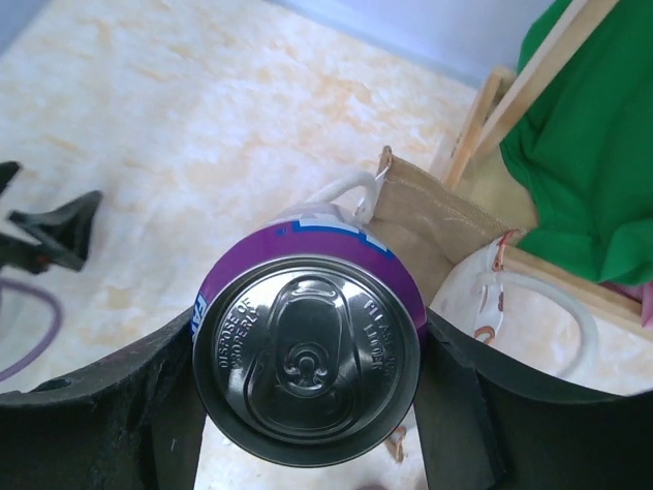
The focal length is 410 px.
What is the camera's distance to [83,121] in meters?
0.520

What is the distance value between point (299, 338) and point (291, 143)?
1.475ft

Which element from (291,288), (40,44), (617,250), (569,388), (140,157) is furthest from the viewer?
(40,44)

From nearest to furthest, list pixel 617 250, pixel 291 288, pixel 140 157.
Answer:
pixel 291 288 < pixel 617 250 < pixel 140 157

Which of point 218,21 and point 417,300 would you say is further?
point 218,21

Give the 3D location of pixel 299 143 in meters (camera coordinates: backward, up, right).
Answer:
(-0.523, 0.131, -0.035)

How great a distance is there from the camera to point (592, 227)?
0.449 metres

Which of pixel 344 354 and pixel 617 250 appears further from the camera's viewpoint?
pixel 617 250

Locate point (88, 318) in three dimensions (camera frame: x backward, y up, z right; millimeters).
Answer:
(-452, -83, -269)

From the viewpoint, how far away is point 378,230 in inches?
19.05

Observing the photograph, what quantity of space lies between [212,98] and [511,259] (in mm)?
422

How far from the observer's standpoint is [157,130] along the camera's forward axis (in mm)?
520

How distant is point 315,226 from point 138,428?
0.061 meters

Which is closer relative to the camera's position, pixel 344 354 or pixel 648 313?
pixel 344 354

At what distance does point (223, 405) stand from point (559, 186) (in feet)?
1.641

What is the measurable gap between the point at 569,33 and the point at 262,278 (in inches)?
12.47

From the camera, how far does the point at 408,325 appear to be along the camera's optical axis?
0.103 meters

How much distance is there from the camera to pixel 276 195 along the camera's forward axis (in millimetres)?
501

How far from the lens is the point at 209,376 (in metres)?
0.105

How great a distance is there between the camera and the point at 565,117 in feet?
1.345

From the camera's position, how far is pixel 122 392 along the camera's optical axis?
0.228ft

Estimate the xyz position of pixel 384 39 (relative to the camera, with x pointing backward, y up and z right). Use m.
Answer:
(-0.566, 0.287, 0.082)

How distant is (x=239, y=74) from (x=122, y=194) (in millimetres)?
221
